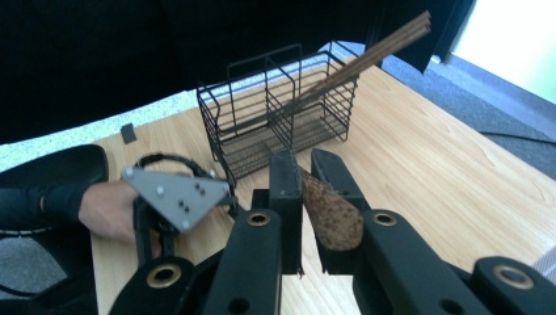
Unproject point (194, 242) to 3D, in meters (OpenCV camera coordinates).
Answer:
(-0.105, 0.108, 0.361)

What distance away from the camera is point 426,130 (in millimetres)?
486

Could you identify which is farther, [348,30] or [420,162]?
[348,30]

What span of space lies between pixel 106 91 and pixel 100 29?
262 mm

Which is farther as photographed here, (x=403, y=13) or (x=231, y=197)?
(x=403, y=13)

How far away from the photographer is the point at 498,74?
1.602 m

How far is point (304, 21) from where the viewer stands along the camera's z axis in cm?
143.2

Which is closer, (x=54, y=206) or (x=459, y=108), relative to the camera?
(x=54, y=206)

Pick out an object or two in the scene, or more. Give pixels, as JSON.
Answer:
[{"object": "chopstick", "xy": [331, 214]}, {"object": "basket", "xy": [282, 110]}]

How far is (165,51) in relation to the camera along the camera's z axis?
3.903ft

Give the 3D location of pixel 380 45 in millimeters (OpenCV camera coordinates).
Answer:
(124, -134, 342)

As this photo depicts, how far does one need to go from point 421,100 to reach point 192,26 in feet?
3.215

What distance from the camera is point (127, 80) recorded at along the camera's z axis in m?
1.196

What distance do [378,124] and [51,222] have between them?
0.485m

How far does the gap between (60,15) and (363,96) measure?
3.288ft

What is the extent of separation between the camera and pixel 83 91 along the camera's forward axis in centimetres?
112.9

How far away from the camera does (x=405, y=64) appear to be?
1869 millimetres

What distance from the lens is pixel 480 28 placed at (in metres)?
1.591
